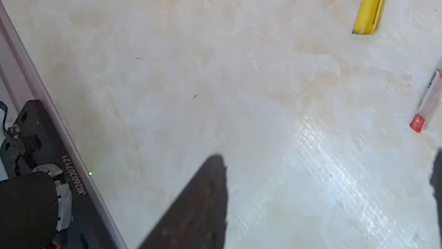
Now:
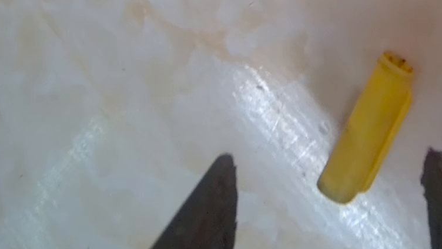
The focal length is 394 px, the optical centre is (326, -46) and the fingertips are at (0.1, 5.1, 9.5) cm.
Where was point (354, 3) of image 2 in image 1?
out of view
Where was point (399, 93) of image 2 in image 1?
out of view
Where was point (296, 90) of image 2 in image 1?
[340, 2]
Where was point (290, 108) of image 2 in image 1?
[339, 11]
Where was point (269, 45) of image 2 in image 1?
out of view
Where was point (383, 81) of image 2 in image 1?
out of view
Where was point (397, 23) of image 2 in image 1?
out of view
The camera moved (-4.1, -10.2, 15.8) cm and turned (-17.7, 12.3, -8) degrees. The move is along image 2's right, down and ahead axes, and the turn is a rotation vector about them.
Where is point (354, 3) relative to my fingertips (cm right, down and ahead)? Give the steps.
Match in image 1: out of view, so can't triangulate
Depth by eye ~ 12.3 cm
Right of the camera = (x - centre x) * depth / focal length = (354 - 326) * 12.3 / 394 = 0.9 cm
Down from the camera = (y - centre y) * depth / focal length = (3 - (-46)) * 12.3 / 394 = 1.5 cm
From the fingertips = (right, down, depth) - fingertips = (0.9, 1.5, 12.3) - (0.1, 5.1, 9.5) = (0.8, -3.6, 2.8) cm
Between the fingers? no
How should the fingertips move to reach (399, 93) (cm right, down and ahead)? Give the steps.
Match in image 1: out of view, so can't triangulate
Depth by eye ~ 11.4 cm
Right of the camera ~ 2.1 cm
Down from the camera ~ 3.7 cm
From the fingertips = (right, down, depth) - fingertips = (2.1, 3.7, 11.4) - (0.1, 5.1, 9.5) = (2.0, -1.4, 1.9) cm
Between the fingers? no
